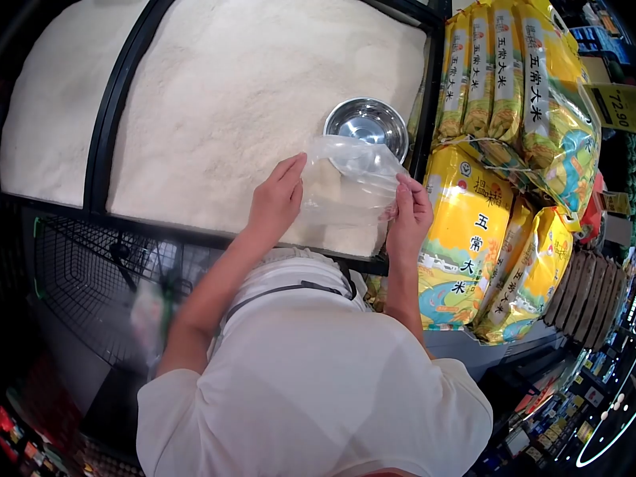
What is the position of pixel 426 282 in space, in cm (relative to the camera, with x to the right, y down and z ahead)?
(25.3, 10.0, 52.4)

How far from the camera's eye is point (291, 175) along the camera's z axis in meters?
0.35

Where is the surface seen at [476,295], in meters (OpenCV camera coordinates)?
(0.447, 0.155, 0.571)

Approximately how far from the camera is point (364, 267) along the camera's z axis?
582 millimetres

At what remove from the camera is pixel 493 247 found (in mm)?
544

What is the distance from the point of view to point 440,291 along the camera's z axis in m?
0.54

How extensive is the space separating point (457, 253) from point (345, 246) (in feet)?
0.96

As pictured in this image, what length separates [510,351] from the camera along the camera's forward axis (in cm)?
231.2

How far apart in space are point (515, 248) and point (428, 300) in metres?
0.35

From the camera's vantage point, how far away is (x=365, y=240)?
26.09 inches

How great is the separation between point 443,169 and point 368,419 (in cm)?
52.7

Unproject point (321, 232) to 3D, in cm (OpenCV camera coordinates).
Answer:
(0.9, -1.5, 61.1)

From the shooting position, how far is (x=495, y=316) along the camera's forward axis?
1.880 ft

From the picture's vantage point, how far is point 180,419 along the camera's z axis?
0.456 ft

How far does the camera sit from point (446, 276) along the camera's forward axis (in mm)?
529
